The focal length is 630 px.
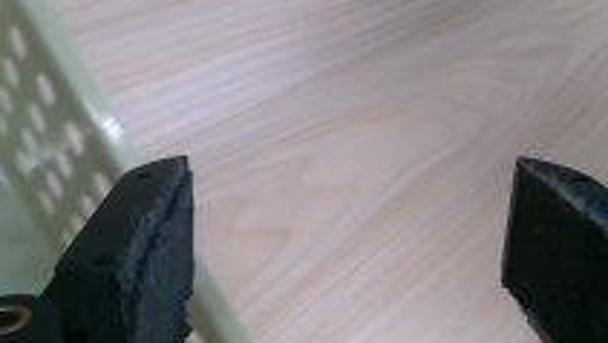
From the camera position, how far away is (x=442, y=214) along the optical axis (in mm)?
292

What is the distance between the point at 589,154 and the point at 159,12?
248 mm

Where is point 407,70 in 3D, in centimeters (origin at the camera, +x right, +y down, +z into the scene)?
(5.3, -5.1, 31.7)

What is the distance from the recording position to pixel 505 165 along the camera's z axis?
1.059 ft

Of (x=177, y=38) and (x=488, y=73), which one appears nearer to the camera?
(x=177, y=38)

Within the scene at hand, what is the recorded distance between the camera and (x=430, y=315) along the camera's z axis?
268 mm

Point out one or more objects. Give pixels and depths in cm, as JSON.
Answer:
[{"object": "basket wall", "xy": [44, 90], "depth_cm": 15.9}]

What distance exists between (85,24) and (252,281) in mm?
122

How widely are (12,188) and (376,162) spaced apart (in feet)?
0.501

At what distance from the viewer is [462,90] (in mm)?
330

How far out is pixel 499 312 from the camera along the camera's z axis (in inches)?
11.20

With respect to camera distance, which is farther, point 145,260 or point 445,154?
point 445,154

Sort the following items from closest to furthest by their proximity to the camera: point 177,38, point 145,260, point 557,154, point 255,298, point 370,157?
point 145,260, point 255,298, point 177,38, point 370,157, point 557,154

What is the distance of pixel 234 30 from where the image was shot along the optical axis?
280mm

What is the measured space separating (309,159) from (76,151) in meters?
0.128

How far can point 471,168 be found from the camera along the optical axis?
1.021 ft

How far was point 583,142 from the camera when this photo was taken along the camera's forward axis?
35.9 cm

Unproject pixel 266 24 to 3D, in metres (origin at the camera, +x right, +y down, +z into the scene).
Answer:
(-0.017, -0.068, 0.289)
